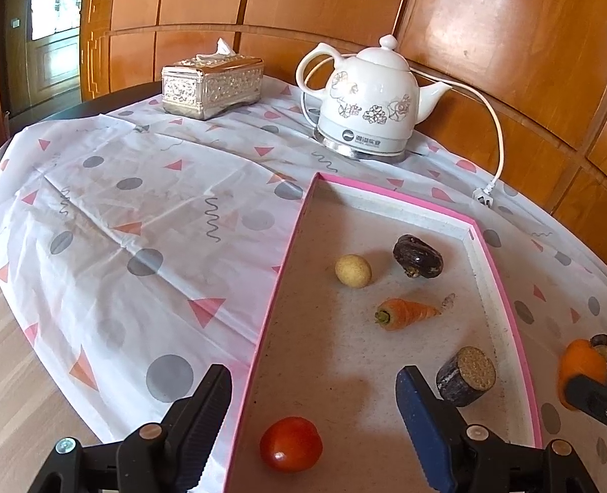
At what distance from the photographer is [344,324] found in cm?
20.8

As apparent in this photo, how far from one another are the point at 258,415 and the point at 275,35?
71.4 cm

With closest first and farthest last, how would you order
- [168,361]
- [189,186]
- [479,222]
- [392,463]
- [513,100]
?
[392,463] < [168,361] < [189,186] < [479,222] < [513,100]

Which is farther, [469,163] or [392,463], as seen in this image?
[469,163]

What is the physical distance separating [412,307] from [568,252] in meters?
0.410

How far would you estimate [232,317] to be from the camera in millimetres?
199

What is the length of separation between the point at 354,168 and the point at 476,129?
0.864ft

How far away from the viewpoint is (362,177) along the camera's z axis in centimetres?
38.4

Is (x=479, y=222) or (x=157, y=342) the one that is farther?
(x=479, y=222)

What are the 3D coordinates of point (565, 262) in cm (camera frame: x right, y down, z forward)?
(37.8, 0.8, 33.1)

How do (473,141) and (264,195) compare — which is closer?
(264,195)

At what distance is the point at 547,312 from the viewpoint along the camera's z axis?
0.270 metres

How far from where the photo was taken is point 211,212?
0.937ft

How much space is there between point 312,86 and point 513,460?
0.659 meters

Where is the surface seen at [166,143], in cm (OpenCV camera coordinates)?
(-19.2, -15.0, 39.3)

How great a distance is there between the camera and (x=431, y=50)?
432 millimetres

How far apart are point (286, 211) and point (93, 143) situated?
13.75 inches

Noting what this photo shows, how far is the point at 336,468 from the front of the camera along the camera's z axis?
13.3 cm

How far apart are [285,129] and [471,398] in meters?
0.446

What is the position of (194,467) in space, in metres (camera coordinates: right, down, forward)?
(-0.030, 0.058, 0.064)

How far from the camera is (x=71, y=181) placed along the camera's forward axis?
0.299 metres

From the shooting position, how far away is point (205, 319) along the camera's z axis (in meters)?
0.194

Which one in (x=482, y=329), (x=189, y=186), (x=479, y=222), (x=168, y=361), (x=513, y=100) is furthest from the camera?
(x=513, y=100)
